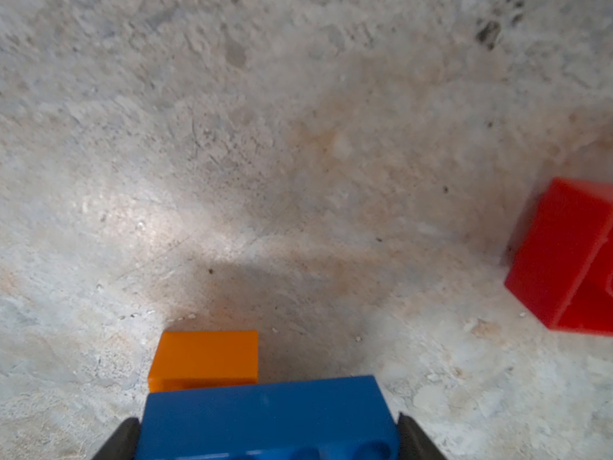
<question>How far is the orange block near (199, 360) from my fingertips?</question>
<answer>Distance is 2.7cm.</answer>
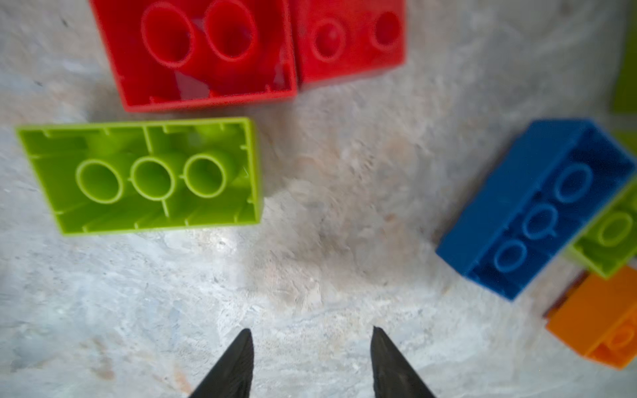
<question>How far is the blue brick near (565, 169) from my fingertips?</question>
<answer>Distance is 11.5cm.</answer>
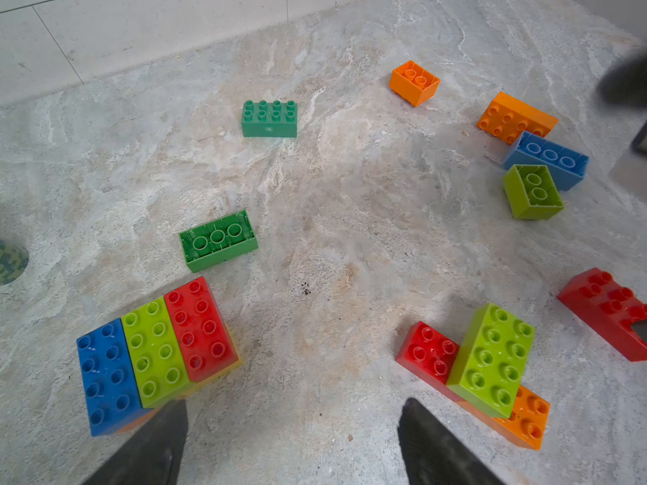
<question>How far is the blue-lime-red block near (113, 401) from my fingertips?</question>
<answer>Distance is 14.0cm.</answer>
